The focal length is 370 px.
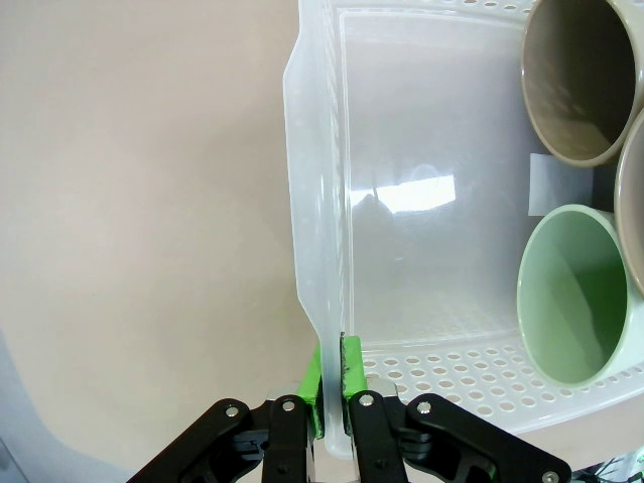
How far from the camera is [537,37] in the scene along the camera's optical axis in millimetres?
156

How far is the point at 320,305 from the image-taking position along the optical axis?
0.376 ft

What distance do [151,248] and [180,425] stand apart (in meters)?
0.146

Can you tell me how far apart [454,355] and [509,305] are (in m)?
0.051

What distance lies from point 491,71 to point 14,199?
353 millimetres

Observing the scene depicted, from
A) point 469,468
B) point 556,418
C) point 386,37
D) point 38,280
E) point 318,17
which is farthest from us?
point 38,280

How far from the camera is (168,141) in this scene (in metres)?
0.209

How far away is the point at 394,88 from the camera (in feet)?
0.630

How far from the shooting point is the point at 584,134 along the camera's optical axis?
0.156 metres

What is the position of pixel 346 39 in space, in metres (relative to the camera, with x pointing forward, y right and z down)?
(0.188, 0.014, -0.115)

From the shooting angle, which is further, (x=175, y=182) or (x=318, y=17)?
(x=175, y=182)

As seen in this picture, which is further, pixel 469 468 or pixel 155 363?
pixel 155 363

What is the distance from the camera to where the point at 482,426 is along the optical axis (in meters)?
0.083

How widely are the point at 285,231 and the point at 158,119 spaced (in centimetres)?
10.8

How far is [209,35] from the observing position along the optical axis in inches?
7.67

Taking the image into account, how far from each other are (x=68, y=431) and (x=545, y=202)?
0.450 metres

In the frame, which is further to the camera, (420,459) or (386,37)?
(386,37)

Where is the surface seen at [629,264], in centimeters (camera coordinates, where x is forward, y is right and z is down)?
(10.7, 12.0, 0.8)

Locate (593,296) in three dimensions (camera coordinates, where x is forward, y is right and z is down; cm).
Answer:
(16.2, 15.1, 3.0)

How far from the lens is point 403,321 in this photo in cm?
22.2

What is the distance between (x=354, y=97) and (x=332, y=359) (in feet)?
0.470

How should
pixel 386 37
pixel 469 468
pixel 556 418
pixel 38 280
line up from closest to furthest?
pixel 469 468 → pixel 556 418 → pixel 386 37 → pixel 38 280

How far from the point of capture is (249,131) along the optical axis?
207mm
